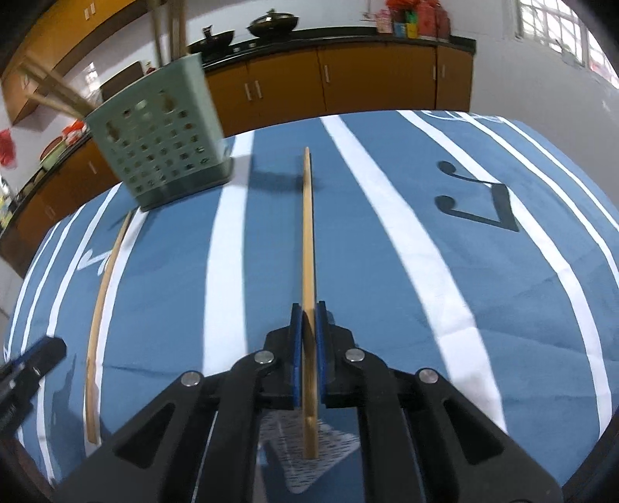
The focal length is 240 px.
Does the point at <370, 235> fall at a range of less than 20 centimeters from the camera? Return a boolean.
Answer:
True
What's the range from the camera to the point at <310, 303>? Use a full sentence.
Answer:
In camera coordinates, the point at <310, 303> has a depth of 13.3 centimeters.
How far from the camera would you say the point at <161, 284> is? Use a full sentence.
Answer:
Seen from the camera, the point at <161, 284> lies at a depth of 16.4 centimeters.
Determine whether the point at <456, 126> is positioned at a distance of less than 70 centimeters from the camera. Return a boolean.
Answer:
True
